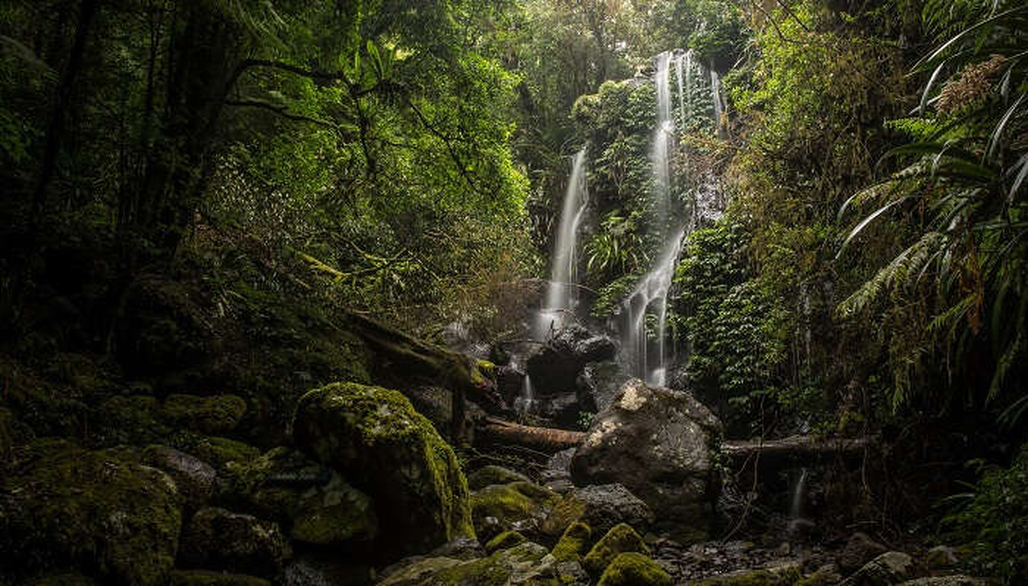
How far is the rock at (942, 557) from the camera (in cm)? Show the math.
Opposite edges: (924, 557), (959, 557)
True span ≈ 24.2 cm
Apparent span = 959 − 924 = 35 px
Focal length ≈ 540 px
Distance = focal length × true span ÷ apparent span = 540 × 24.2 ÷ 35 = 373.4 cm
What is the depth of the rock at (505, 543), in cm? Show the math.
Opposite edges: (484, 548), (524, 536)
True span ≈ 35.7 cm
Apparent span = √((524 − 484)² + (548 − 536)²) = 42 px
Distance = focal length × true span ÷ apparent span = 540 × 35.7 ÷ 42 = 459.0 cm
